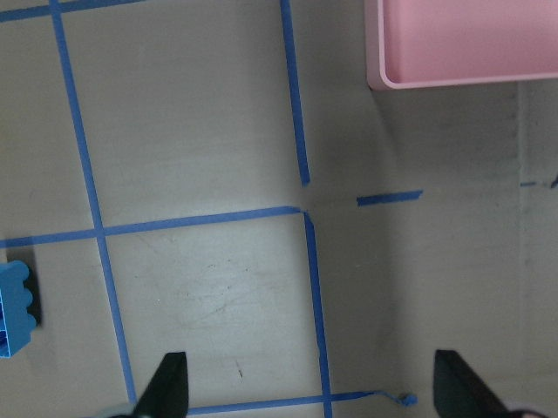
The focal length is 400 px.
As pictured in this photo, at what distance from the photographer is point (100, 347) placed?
0.492 m

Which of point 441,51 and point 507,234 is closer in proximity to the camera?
point 441,51

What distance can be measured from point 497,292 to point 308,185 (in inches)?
10.09

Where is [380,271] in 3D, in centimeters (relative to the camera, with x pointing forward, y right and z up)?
(47.0, 11.5, -7.0)

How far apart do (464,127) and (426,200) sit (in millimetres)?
88

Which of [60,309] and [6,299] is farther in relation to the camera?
[60,309]

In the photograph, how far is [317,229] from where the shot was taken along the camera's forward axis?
462 millimetres

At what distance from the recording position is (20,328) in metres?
0.453

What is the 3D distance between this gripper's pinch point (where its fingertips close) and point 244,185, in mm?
310

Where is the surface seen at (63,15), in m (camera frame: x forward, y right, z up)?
(0.422, -0.229, 0.205)

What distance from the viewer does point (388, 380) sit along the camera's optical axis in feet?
1.627

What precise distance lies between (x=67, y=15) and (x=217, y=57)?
0.532 feet

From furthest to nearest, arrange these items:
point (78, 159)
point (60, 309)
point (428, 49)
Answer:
point (60, 309)
point (78, 159)
point (428, 49)

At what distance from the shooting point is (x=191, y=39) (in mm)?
425

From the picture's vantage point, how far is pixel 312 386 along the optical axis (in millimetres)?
498

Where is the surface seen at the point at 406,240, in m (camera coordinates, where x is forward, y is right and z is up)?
(0.463, 0.144, -0.034)

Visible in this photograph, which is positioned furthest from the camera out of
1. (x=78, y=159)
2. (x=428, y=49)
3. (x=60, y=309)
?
(x=60, y=309)

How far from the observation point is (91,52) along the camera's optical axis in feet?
1.407

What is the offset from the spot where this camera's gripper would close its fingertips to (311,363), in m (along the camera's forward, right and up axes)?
(0.332, 0.025, -0.129)

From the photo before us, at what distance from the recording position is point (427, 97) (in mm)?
433

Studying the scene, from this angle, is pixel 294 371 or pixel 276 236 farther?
pixel 294 371

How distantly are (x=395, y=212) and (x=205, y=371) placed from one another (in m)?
0.299

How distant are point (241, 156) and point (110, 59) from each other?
171 millimetres

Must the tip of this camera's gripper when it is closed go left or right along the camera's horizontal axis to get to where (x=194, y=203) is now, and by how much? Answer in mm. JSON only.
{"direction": "left", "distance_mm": 110}

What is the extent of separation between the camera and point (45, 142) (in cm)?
44.7

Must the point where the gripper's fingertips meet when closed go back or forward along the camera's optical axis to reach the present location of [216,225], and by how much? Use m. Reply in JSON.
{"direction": "forward", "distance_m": 0.302}

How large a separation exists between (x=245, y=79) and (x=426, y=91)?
194 mm
